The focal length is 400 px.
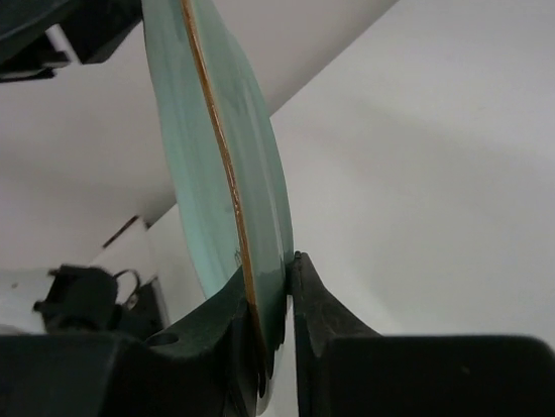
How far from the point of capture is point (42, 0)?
0.639ft

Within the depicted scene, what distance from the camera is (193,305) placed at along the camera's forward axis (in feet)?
1.786

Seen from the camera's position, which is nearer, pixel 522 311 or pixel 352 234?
pixel 522 311

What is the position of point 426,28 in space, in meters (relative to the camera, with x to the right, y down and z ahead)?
(0.234, -0.282, 0.614)

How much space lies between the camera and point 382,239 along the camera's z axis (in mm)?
423

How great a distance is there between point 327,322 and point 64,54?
0.281m

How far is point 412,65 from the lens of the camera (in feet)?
1.900

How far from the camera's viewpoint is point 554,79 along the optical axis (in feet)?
1.358

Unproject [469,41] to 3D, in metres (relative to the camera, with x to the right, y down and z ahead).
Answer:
(0.264, -0.229, 0.535)

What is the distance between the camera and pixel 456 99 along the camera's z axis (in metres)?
0.484

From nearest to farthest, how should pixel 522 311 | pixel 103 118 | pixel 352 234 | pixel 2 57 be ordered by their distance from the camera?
pixel 2 57
pixel 522 311
pixel 352 234
pixel 103 118

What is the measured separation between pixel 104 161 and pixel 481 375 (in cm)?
74.7

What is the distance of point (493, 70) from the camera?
0.476 meters

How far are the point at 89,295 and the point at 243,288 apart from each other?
426 mm

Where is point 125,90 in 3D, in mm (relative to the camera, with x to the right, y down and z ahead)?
(-248, -193, 659)

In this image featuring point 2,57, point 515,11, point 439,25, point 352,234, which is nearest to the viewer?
point 2,57

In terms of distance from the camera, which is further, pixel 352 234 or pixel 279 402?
pixel 352 234

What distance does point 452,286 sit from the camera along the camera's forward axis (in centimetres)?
34.8

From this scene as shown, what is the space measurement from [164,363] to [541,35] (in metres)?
0.580

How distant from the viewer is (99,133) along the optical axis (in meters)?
0.677

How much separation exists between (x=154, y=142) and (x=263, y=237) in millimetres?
652

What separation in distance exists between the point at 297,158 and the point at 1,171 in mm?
474

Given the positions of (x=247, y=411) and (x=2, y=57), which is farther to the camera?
(x=2, y=57)
